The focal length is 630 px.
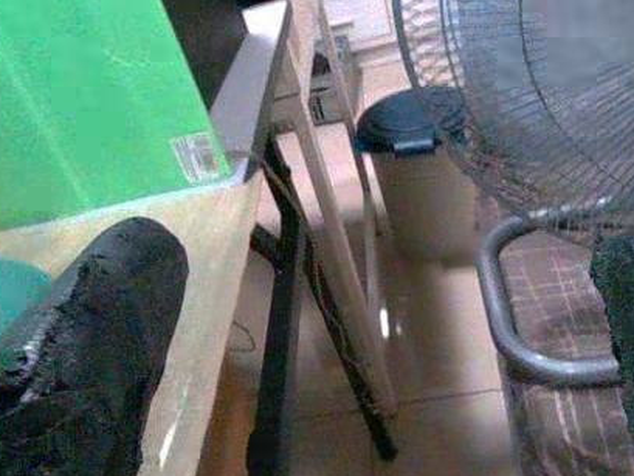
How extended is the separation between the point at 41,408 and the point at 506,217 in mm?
644

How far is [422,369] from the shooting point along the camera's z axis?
100.7 cm

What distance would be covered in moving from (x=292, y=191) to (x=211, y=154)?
0.318 metres

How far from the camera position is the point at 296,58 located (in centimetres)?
69.8

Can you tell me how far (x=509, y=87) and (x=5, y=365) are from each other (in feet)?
1.331

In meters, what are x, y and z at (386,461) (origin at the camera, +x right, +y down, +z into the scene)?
(0.099, 0.318, 0.906)

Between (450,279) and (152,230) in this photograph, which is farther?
(450,279)

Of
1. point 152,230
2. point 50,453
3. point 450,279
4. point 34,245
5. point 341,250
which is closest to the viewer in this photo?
point 50,453

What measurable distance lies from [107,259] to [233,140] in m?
0.296

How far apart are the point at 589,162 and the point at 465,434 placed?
0.577 metres

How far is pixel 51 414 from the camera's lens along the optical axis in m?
0.064

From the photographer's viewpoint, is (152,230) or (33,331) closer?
(33,331)

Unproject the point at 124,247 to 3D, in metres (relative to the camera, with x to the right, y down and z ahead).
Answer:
(-0.027, 0.001, 0.089)

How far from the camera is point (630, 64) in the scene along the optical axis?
1.239 ft

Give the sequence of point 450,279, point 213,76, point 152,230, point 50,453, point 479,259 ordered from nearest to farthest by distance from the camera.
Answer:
point 50,453, point 152,230, point 213,76, point 479,259, point 450,279

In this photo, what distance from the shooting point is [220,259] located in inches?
11.31

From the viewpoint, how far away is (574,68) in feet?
1.285

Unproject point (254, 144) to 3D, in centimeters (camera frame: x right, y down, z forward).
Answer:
(-3.7, -5.5, 37.2)

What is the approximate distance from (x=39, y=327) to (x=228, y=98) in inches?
14.99

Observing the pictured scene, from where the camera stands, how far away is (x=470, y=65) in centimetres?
42.2

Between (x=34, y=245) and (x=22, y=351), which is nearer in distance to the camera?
(x=22, y=351)

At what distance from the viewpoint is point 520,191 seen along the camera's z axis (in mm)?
474

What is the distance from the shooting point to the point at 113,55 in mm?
304
